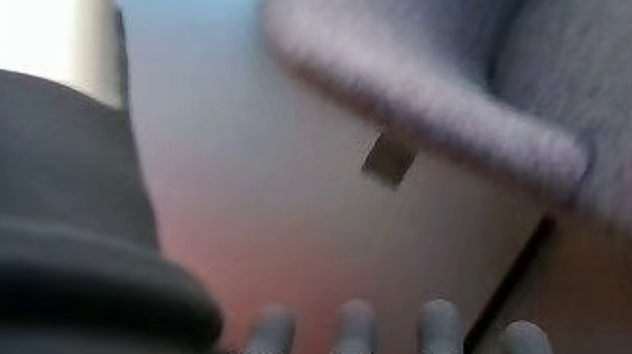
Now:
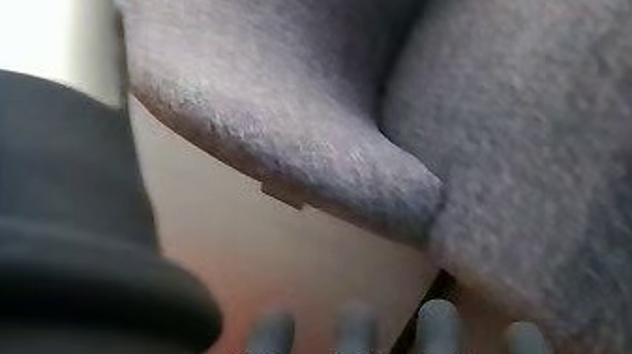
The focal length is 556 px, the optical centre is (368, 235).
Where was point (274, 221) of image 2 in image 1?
[368, 200]
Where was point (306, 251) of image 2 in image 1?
[395, 229]
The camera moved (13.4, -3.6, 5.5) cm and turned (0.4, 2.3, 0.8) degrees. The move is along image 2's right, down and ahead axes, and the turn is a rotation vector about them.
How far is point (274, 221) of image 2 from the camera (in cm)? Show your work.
In image 1: (368, 200)
Lens distortion: small
With the camera's turn undone = (368, 200) rotated by (-0.4, -2.3, -0.8) degrees = (345, 204)
Shift in x = 345 - 274 = 71 px
Pixels from centre = 345 - 368 = -23 px
Depth = (focal length × move right - pixels from centre × move ahead) / shift = (556 × 13.4 - (-23) × 5.5) / 71 = (7450.4 - (-126.5)) / 71 = 7576.9 / 71 = 106.7 cm
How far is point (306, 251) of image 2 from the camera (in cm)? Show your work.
In image 1: (395, 229)
Lens distortion: small
With the camera's turn undone = (395, 229) rotated by (-0.4, -2.3, -0.8) degrees = (373, 233)
Shift in x = 373 - 306 = 67 px
Pixels from centre = 373 - 368 = 5 px
Depth = (focal length × move right - pixels from centre × move ahead) / shift = (556 × 13.4 - 5 × 5.5) / 67 = (7450.4 - 27.5) / 67 = 7422.9 / 67 = 110.8 cm
